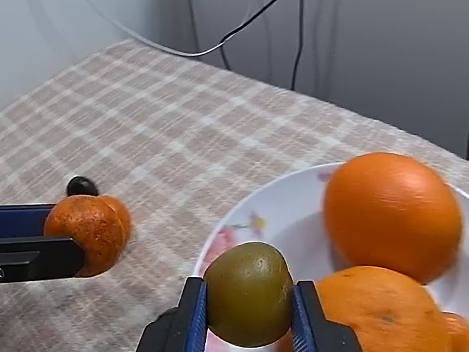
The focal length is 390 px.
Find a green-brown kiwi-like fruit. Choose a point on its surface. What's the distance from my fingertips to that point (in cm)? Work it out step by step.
Where the fingertips would meet: pixel (248, 301), depth: about 12.9 cm
Green-brown kiwi-like fruit: pixel (250, 293), depth: about 11.5 cm
Ahead = object depth - fingertip depth = 11.5 - 12.9 = -1.4 cm
Right of the fingertips: about 0.0 cm
Down from the fingertips: about -0.7 cm
Total distance = sqrt(ahead^2 + right^2 + down^2) = sqrt((-1.4)^2 + 0.0^2 + (-0.7)^2) = 1.6 cm
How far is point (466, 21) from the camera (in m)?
0.33
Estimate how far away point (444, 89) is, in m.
0.40
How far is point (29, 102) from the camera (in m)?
0.41
